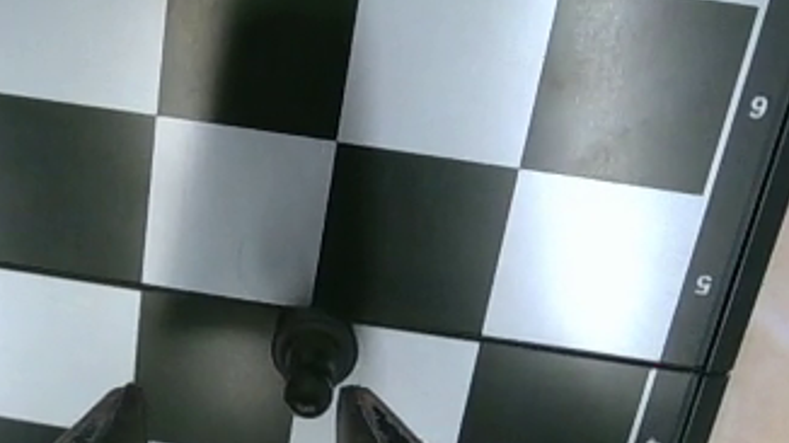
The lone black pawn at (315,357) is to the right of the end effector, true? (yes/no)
Yes
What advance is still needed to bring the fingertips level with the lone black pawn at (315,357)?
It's 16 mm.
